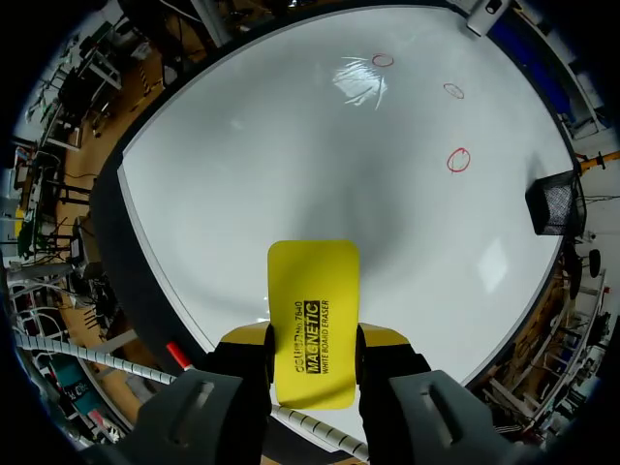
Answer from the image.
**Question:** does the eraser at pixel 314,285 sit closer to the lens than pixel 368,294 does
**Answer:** yes

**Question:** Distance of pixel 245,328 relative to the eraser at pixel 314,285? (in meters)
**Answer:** I get 0.040 meters.

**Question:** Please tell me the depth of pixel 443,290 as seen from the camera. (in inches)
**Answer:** Somewhere near 7.0 inches.

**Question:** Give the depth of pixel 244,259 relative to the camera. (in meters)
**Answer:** 0.184 meters from the camera.

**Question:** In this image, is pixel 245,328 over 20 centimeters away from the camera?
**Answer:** no

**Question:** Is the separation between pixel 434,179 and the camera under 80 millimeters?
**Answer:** no

